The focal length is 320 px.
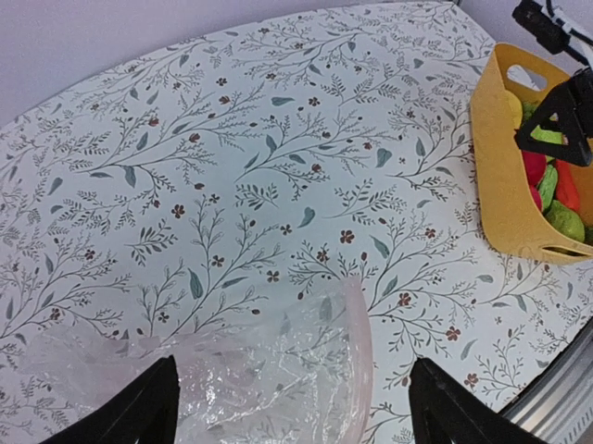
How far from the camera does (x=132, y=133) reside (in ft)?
1.301

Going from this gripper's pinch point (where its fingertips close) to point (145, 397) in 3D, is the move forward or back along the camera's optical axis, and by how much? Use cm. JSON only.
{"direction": "back", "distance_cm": 2.5}

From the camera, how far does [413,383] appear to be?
0.089m

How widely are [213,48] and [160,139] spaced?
19.7cm

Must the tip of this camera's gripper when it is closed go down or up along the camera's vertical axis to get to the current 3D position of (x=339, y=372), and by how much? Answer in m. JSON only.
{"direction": "down", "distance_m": 0.107}

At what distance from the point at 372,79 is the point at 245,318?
0.388m

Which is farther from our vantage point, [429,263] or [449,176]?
[449,176]

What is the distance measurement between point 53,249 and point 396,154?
0.470 m

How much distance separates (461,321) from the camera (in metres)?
0.317

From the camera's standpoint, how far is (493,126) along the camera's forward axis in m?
0.328

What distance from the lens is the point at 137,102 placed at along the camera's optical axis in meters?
0.419

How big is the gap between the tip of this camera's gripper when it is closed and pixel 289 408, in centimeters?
23.4

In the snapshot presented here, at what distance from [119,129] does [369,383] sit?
1.506ft

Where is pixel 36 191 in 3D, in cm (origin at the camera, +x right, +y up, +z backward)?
(-38.0, 3.8, -35.9)

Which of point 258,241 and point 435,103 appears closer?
point 258,241

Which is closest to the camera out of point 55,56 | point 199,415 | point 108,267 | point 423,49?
point 199,415

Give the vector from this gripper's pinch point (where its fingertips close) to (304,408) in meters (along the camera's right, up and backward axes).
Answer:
(0.011, -0.141, -0.187)

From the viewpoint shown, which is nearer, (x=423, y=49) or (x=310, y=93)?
(x=310, y=93)

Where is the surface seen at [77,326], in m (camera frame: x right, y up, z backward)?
(-0.255, -0.127, -0.298)

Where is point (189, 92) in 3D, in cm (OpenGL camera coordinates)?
(-15.4, 18.5, -42.6)

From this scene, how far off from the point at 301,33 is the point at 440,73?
0.820 feet

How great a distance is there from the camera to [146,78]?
438 millimetres

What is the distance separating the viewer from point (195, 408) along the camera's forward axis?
0.275 meters

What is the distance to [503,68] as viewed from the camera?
0.388 metres

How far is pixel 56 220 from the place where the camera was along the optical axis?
1.130ft

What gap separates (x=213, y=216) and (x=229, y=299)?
96 millimetres

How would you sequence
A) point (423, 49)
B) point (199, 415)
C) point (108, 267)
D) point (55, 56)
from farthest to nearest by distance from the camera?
point (423, 49) > point (55, 56) > point (108, 267) > point (199, 415)
